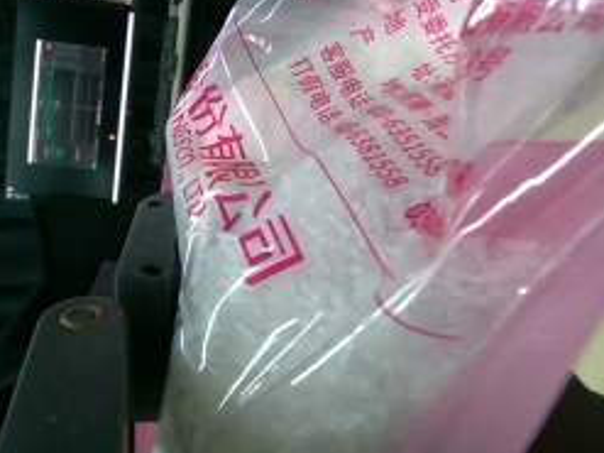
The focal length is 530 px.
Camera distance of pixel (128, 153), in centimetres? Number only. 164
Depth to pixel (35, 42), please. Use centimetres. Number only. 155
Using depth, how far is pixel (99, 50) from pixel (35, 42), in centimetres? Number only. 20
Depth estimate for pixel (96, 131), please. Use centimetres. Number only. 160
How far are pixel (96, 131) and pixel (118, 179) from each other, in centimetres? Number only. 17
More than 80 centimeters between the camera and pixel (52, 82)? yes
